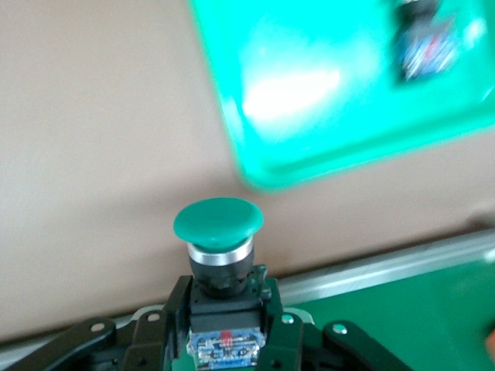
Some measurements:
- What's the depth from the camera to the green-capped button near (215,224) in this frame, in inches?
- 5.1 in
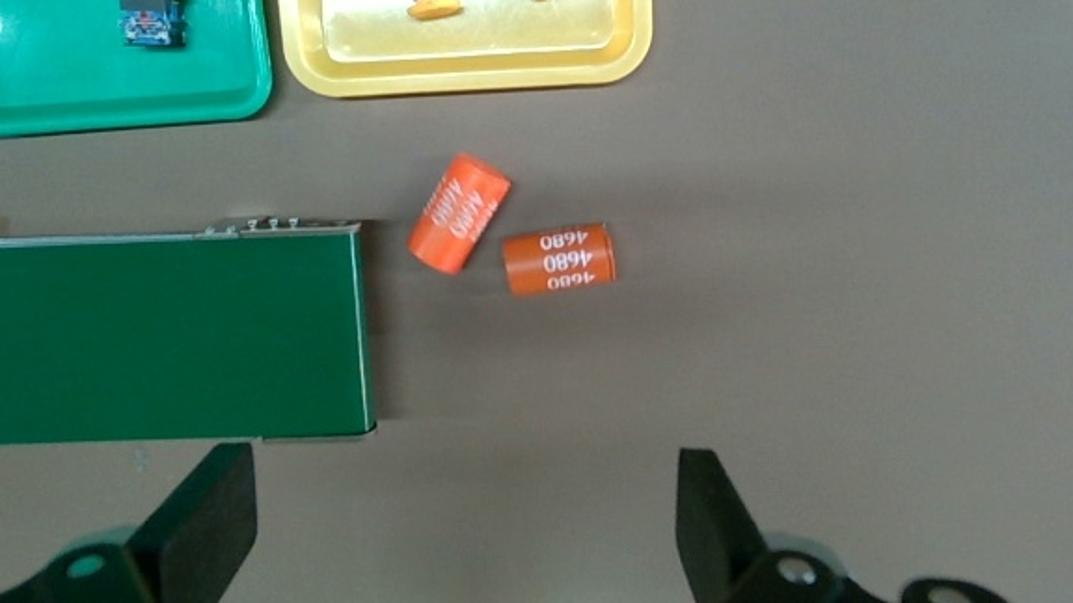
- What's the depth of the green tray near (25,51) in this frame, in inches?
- 21.5 in
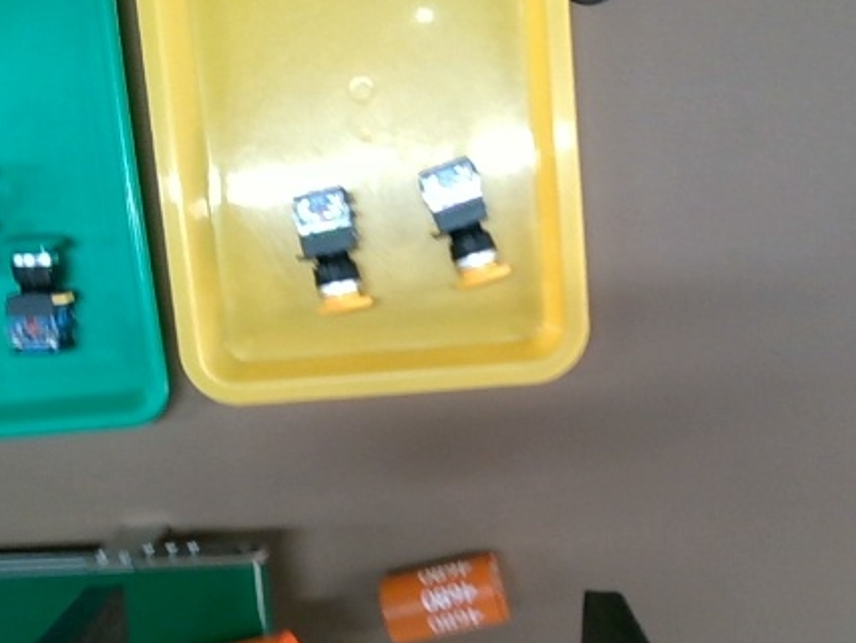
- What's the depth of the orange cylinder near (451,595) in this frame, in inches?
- 20.4 in
